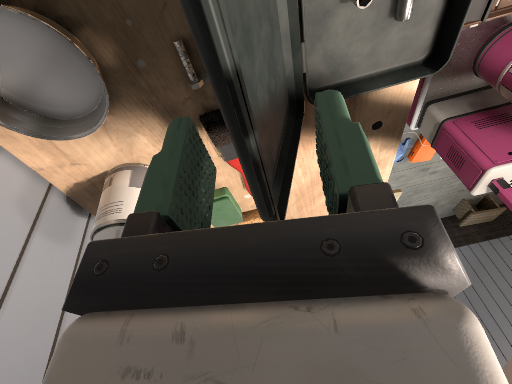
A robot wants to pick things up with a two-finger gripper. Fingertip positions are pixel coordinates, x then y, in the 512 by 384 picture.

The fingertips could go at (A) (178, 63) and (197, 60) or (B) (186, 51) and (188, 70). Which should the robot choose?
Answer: A

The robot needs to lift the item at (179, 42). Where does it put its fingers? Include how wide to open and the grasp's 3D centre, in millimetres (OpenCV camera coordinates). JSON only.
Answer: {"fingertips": [[175, 65], [201, 60]], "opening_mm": 33, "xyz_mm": [-83, -158, 324]}

